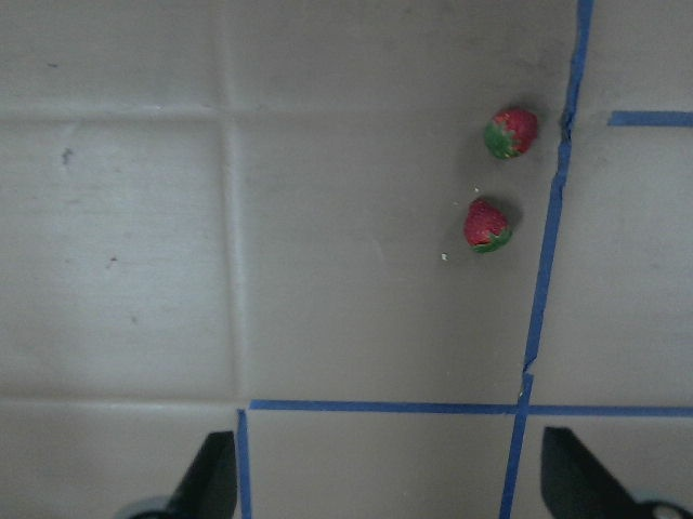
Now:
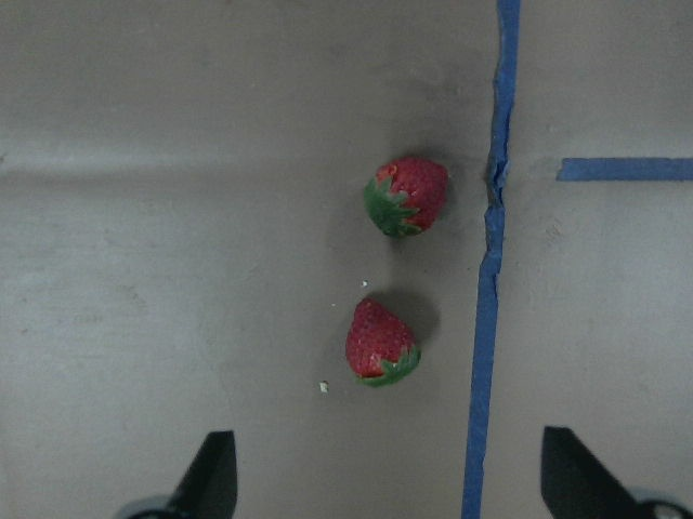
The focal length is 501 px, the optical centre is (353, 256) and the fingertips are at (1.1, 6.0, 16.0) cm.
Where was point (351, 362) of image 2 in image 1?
[467, 236]
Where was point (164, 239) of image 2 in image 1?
[353, 159]
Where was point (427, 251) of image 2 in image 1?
[518, 169]
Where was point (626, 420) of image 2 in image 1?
[642, 287]
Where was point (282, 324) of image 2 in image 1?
[422, 215]
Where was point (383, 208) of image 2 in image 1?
[498, 140]
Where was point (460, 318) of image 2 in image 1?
[537, 214]
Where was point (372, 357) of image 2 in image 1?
[483, 232]
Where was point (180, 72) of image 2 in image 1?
[374, 55]
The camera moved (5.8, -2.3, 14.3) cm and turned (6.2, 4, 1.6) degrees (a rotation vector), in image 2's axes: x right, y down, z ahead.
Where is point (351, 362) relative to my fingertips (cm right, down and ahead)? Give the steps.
Same point in image 1: (467, 236)
Lens distortion: small
With the camera's turn undone = (467, 236) rotated by (-6.2, -4, -1.6) degrees = (431, 288)
Shift in x = 431 - 351 = 80 px
Pixels from centre = 431 - 353 = 78 px
Depth = (focal length * move right - pixels from centre * move ahead) / shift = (501 * 5.8 - 78 * 14.3) / 80 = (2905.8 - 1115.4) / 80 = 1790.4 / 80 = 22.4 cm
Right of the camera = (x - centre x) * depth / focal length = (351 - 353) * 22.4 / 501 = -0.1 cm
Down from the camera = (y - centre y) * depth / focal length = (362 - 256) * 22.4 / 501 = 4.7 cm
From the fingertips = (right, down, depth) - fingertips = (-0.1, 4.7, 22.4) - (1.1, 6.0, 16.0) = (-1.2, -1.3, 6.4) cm
Between the fingers? no
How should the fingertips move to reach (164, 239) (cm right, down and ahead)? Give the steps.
Same point in image 1: (353, 159)
Lens distortion: small
With the camera's turn undone = (353, 159) rotated by (-6.2, -4, -1.6) degrees = (316, 215)
Shift in x = 316 - 164 = 152 px
Pixels from centre = 316 - 353 = -37 px
Depth = (focal length * move right - pixels from centre * move ahead) / shift = (501 * 5.8 - (-37) * 14.3) / 152 = (2905.8 - (-529.1)) / 152 = 3434.9 / 152 = 22.6 cm
Right of the camera = (x - centre x) * depth / focal length = (164 - 353) * 22.6 / 501 = -8.5 cm
Down from the camera = (y - centre y) * depth / focal length = (239 - 256) * 22.6 / 501 = -0.8 cm
From the fingertips = (right, down, depth) - fingertips = (-8.5, -0.8, 22.6) - (1.1, 6.0, 16.0) = (-9.6, -6.8, 6.6) cm
Between the fingers? no
